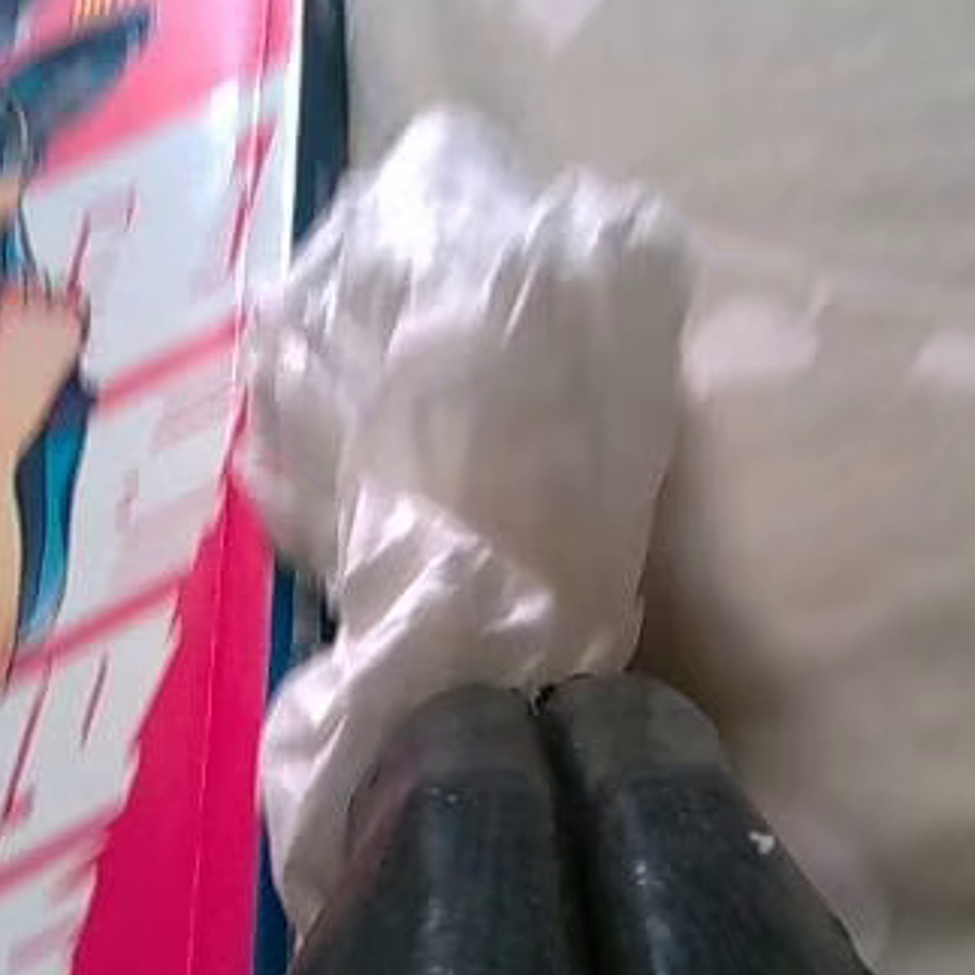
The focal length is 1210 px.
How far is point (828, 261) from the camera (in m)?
0.138
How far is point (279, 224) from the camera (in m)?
0.152
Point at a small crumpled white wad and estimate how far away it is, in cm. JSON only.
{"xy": [484, 405], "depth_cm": 10.8}
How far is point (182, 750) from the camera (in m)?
0.120
